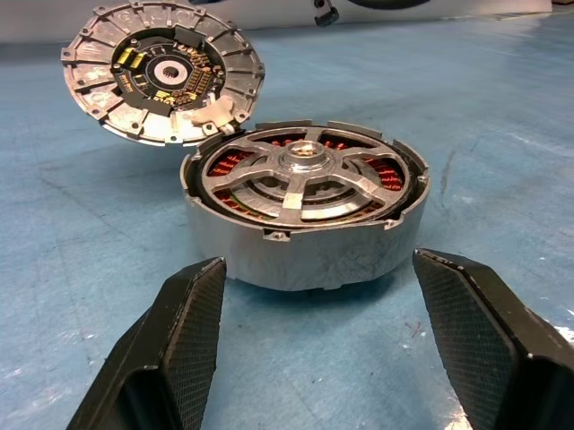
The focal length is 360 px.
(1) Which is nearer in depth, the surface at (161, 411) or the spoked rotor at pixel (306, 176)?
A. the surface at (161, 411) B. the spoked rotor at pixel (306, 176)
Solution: A
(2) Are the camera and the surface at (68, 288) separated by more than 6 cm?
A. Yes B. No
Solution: A
